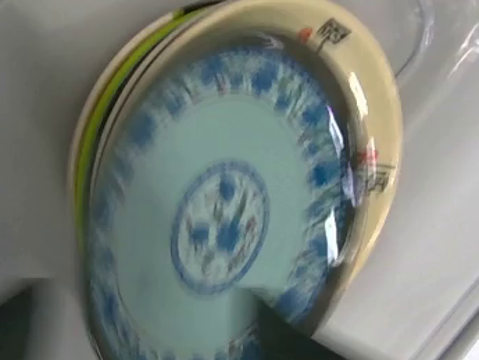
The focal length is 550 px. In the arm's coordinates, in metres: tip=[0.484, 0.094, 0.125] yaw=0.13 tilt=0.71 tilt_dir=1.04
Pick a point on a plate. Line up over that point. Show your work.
Plate: pixel (220, 200)
Where the gripper would land: (82, 240)
Offset right in the picture ~ 0.057 m
Offset up in the picture ~ 0.007 m
Picture right, in the arm's axes = (cos(yaw), sin(yaw)) = (cos(0.13), sin(0.13)) = (0.992, 0.130)
Picture up, in the arm's axes = (-sin(yaw), cos(yaw)) = (-0.130, 0.992)
Move = offset right * picture right + offset up * picture up = 0.057 * (0.992, 0.130) + 0.007 * (-0.130, 0.992) = (0.056, 0.014) m
Goal = tip + move = (0.484, 0.094) + (0.056, 0.014) = (0.540, 0.108) m
Distance to move = sqrt(0.056**2 + 0.014**2) = 0.058 m
Lined up before moving (within 0.02 m)? 0.058 >= 0.02, so no
